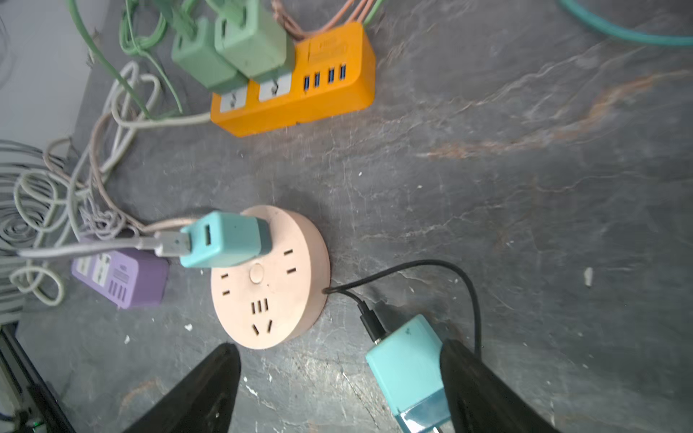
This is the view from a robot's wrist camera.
Projected onto the approach axis, the distance from the fingertips to the charger @ column 225, row 240 comes to 6 centimeters.
Relative to the gripper, the charger @ column 225, row 240 is on the left.
Ignoring sideways offset, the round hub @ column 285, row 307 is ahead of the fingertips along the approach axis by 6 centimeters.
